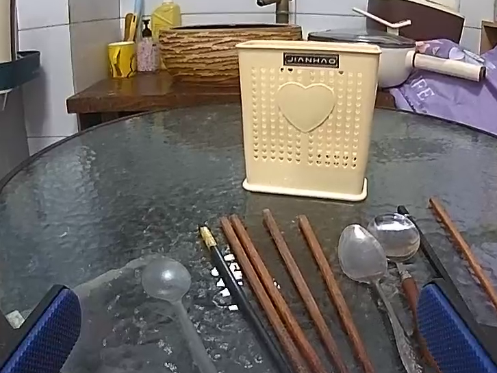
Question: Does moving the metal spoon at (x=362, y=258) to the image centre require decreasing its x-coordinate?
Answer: Yes.

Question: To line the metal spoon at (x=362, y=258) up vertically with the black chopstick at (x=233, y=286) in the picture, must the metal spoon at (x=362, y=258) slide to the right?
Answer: No.

